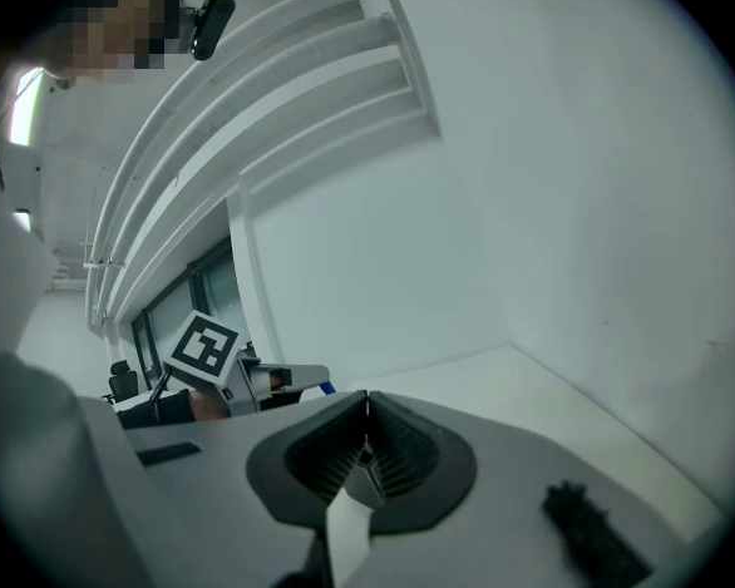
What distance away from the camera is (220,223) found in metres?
1.00

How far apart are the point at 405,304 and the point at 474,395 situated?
1.190 ft

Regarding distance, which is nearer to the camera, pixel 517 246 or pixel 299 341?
pixel 517 246

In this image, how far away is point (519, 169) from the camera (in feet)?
0.96

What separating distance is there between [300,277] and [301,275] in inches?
0.47

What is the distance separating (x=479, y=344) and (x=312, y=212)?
2.698ft

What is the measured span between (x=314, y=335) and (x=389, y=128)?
3.088ft

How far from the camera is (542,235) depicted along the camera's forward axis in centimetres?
29.8

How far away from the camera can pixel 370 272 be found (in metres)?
0.69

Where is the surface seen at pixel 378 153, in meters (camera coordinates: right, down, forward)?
(0.043, -0.579, 0.677)

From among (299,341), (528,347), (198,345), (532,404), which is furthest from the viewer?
(299,341)

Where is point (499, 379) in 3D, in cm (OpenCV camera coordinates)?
(34.3, 22.1, 40.7)

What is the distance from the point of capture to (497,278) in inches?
22.73

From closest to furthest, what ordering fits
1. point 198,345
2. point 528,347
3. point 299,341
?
point 198,345, point 528,347, point 299,341

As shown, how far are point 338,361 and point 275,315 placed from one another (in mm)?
346

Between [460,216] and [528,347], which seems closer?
[528,347]

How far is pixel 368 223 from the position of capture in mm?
686

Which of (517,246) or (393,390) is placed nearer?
(517,246)

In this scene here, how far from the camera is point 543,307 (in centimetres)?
34.9

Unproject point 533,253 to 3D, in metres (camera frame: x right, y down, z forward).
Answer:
(0.380, -0.093, 0.346)

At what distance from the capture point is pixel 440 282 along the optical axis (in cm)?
62.9

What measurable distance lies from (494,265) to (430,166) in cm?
44.3

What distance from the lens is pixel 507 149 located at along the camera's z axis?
302 millimetres
